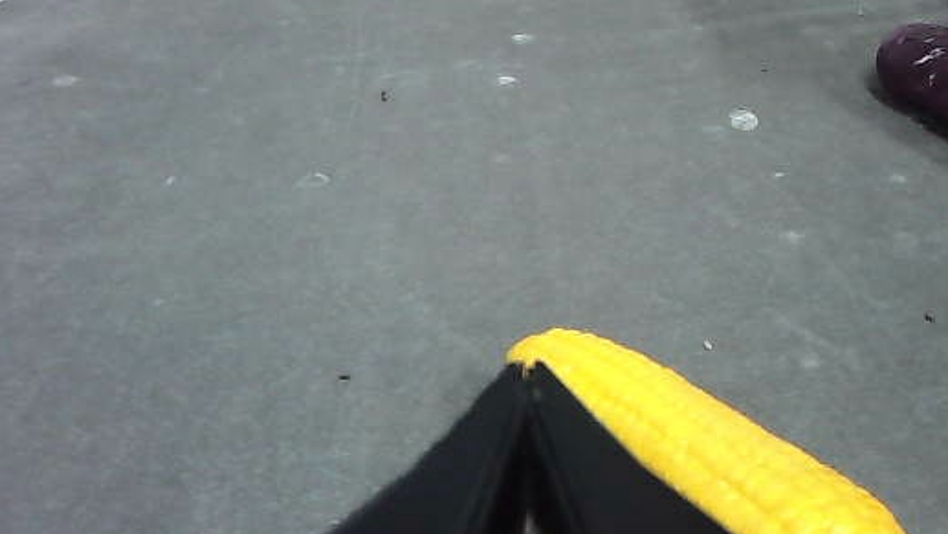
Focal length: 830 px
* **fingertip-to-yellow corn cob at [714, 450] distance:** 11 centimetres
